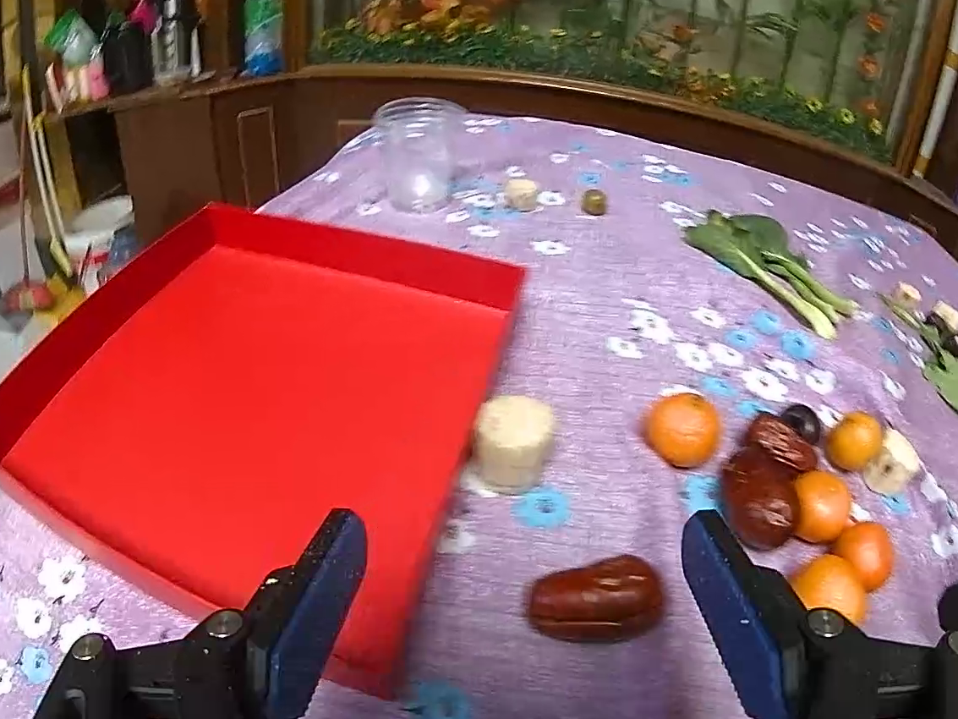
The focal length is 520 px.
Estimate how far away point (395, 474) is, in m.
0.21
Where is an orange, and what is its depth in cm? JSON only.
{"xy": [684, 423], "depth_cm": 22.9}
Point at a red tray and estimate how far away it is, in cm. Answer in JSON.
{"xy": [261, 374], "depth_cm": 24.4}
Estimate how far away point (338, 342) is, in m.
0.27
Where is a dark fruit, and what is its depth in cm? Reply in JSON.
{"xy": [801, 419], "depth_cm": 24.9}
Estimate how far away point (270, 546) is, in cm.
17.7
